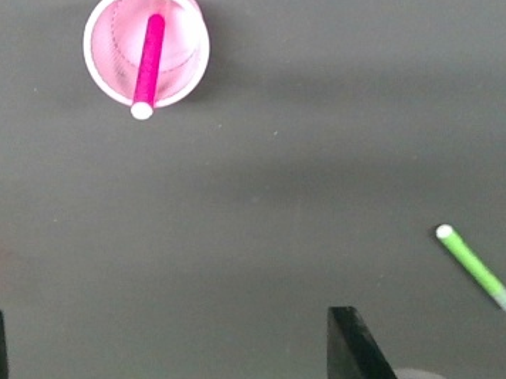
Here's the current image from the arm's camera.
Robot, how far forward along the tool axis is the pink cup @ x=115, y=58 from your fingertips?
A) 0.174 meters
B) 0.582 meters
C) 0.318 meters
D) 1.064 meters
C

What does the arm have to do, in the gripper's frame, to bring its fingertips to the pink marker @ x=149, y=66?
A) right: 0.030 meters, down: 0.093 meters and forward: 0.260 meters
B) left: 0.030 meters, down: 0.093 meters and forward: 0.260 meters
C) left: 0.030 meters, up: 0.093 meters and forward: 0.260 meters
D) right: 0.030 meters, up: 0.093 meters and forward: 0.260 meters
C

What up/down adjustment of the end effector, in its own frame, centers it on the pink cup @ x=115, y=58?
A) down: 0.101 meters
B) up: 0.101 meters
B

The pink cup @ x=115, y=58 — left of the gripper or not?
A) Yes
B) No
A

